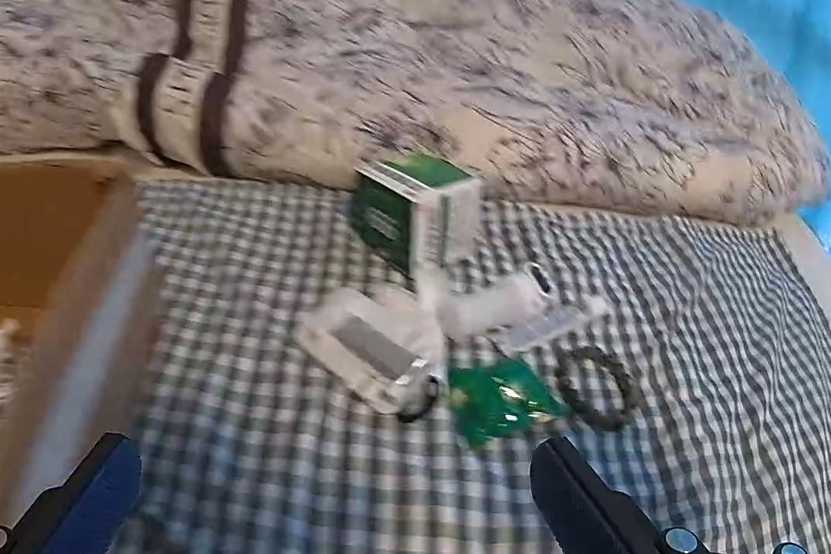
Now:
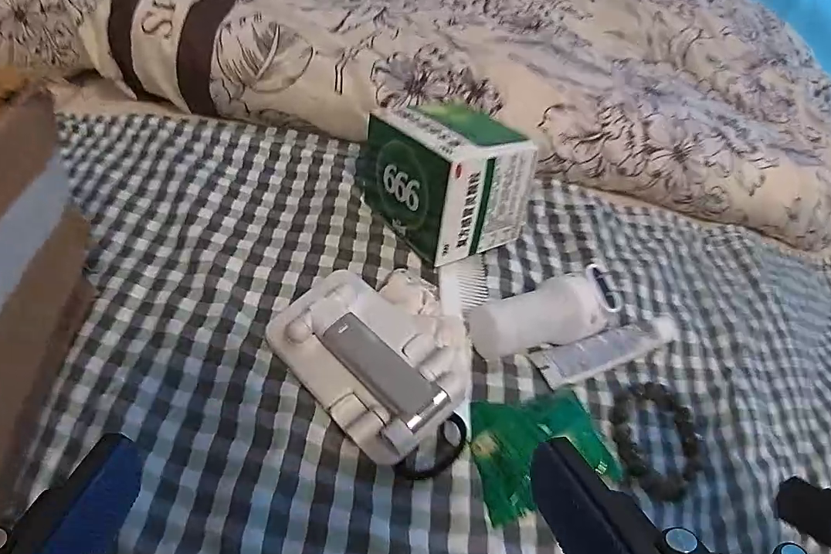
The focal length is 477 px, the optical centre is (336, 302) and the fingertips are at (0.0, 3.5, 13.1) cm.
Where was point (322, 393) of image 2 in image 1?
[339, 372]
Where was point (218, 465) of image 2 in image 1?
[271, 426]
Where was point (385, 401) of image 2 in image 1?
[386, 372]
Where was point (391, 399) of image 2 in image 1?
[390, 370]
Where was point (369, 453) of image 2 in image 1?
[376, 407]
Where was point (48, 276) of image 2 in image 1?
[143, 311]
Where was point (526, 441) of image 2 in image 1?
[487, 392]
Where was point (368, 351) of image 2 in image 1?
[370, 340]
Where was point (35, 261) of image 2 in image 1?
[135, 302]
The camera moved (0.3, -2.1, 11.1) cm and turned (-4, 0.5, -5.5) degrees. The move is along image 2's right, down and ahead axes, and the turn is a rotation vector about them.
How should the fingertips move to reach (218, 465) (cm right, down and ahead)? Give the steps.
In image 1: (271, 426)
Lens distortion: too large to triangulate
Estimated depth ~ 21.4 cm
Right of the camera ~ -5.6 cm
Down from the camera ~ 7.8 cm
From the fingertips = (right, down, depth) - fingertips = (-5.6, 7.8, 21.4) - (0.0, 3.5, 13.1) = (-5.6, 4.3, 8.3) cm
Between the fingers? no
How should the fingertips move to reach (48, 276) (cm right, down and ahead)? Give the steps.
In image 1: (143, 311)
Lens distortion: too large to triangulate
Estimated depth ~ 19.9 cm
Right of the camera ~ -13.8 cm
Down from the camera ~ -1.3 cm
From the fingertips = (right, down, depth) - fingertips = (-13.8, -1.3, 19.9) - (0.0, 3.5, 13.1) = (-13.8, -4.8, 6.8) cm
Between the fingers? no
